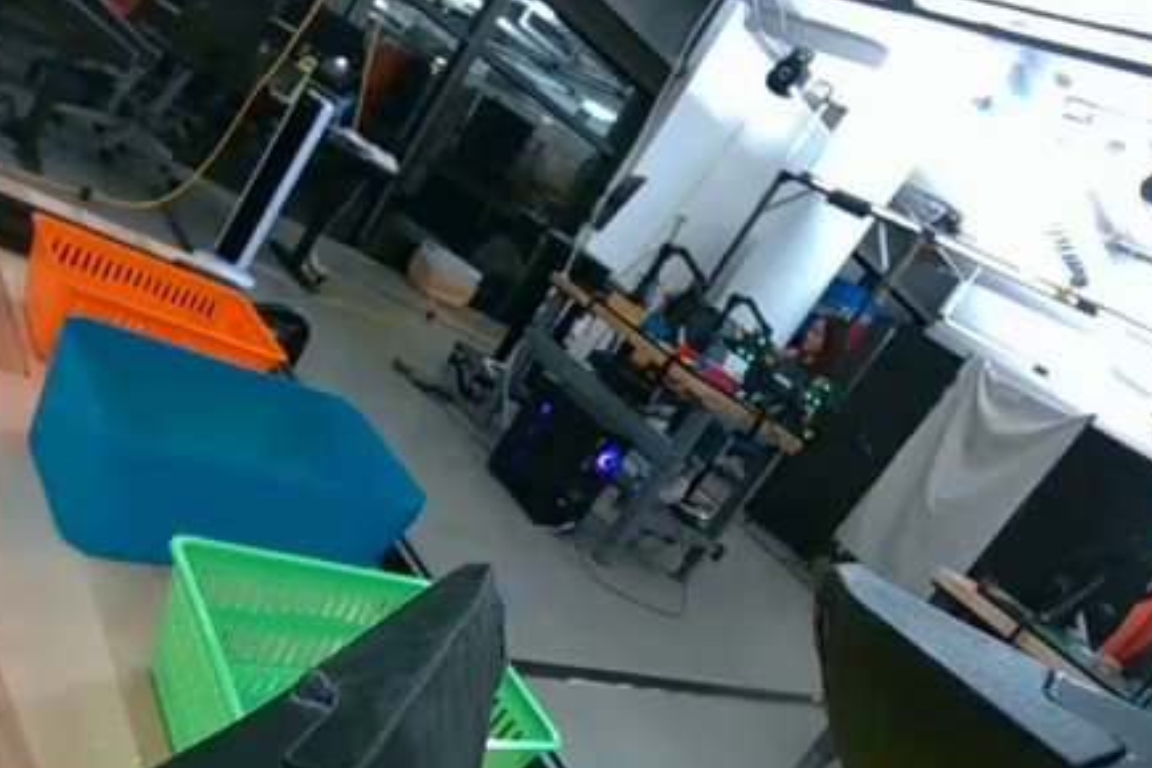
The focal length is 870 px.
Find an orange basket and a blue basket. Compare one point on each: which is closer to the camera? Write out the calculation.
Orange basket: pixel (123, 276), depth ≈ 61.4 cm
Blue basket: pixel (274, 491), depth ≈ 42.5 cm
Compare the depths: 42.5 < 61.4
Answer: blue basket
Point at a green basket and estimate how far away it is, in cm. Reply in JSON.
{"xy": [263, 613], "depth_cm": 37.6}
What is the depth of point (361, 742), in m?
0.063
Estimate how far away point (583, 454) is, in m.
3.505
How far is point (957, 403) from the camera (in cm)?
386.3
